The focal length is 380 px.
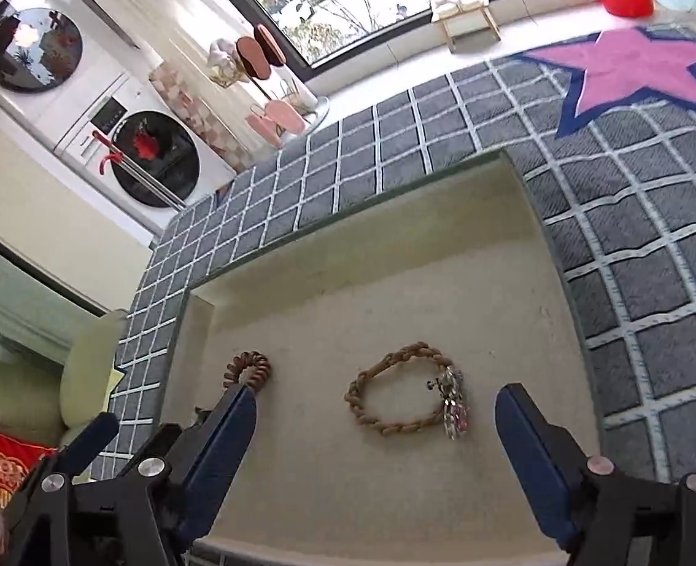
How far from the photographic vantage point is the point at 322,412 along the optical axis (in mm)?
213

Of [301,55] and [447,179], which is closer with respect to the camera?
[447,179]

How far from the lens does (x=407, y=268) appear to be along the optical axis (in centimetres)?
23.3

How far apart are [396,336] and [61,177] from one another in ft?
4.992

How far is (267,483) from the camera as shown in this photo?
0.207m

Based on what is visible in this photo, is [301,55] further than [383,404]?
Yes

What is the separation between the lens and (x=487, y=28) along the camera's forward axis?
1.351 metres

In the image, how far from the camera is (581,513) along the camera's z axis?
5.7 centimetres

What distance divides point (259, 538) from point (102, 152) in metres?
1.608

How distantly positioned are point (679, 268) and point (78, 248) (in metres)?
1.256

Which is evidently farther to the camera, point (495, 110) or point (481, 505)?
point (495, 110)

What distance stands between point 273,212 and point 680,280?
34.8cm

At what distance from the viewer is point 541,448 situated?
0.244 feet

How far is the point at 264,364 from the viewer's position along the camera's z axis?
0.248 metres

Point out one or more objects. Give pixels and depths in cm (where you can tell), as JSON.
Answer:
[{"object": "tan braided bracelet", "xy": [394, 397]}, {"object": "brown coiled hair tie", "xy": [247, 362]}, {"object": "silver charm", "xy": [453, 410], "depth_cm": 16.5}, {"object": "cream tray", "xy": [359, 254], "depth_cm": 25.8}, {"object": "pink star", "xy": [641, 69], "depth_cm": 20.1}]

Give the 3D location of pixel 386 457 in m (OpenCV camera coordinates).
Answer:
(0.019, 0.088, 0.176)

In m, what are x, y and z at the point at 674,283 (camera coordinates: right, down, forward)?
(0.157, -0.001, 0.132)

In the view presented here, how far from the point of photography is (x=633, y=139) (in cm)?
18.1
